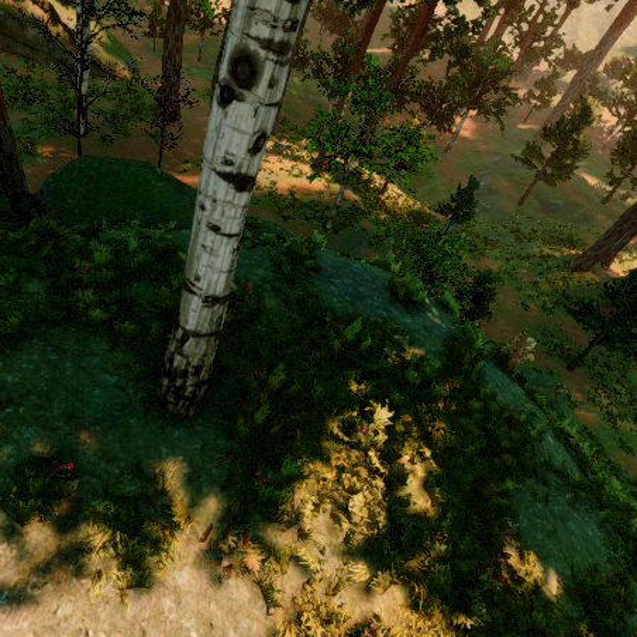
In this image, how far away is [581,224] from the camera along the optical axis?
35397mm

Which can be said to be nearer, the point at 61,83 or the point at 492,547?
the point at 492,547

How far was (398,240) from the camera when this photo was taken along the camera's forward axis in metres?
17.0

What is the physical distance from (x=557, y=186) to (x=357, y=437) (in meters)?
41.9

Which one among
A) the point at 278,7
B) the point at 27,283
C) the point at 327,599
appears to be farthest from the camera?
the point at 27,283

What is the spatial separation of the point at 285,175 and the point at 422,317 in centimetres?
2074

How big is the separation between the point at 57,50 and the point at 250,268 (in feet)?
104

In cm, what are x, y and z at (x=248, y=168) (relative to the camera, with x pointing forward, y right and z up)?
(297, -47, 101)

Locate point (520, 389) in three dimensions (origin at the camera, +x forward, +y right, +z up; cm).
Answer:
(820, 359, -125)

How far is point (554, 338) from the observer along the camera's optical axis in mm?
21945

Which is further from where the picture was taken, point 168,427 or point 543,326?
point 543,326

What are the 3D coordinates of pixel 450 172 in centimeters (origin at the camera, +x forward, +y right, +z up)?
(4044, 1181, 1319)

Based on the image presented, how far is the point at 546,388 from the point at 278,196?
16069 mm

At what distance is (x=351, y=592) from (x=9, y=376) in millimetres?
3759

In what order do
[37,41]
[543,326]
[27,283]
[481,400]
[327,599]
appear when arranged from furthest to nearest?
[37,41] → [543,326] → [481,400] → [27,283] → [327,599]

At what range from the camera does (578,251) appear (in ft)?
98.1

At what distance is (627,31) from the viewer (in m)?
76.2

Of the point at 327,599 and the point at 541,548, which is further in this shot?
the point at 541,548

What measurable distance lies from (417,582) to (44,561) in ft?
10.8

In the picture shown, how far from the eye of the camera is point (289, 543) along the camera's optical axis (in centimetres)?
425

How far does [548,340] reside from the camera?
2188 cm

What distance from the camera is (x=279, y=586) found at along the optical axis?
4.00 metres

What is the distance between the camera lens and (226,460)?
4.52m
